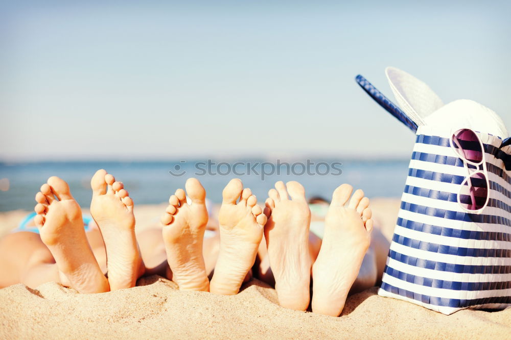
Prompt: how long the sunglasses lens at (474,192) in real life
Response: Somewhere around 61mm.

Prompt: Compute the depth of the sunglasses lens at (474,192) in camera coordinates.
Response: That's 870mm.

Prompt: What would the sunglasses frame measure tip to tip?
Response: My estimate is 137mm.

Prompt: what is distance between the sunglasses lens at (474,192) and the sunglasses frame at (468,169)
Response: Best guess: 37mm.

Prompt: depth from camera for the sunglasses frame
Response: Its depth is about 871mm.

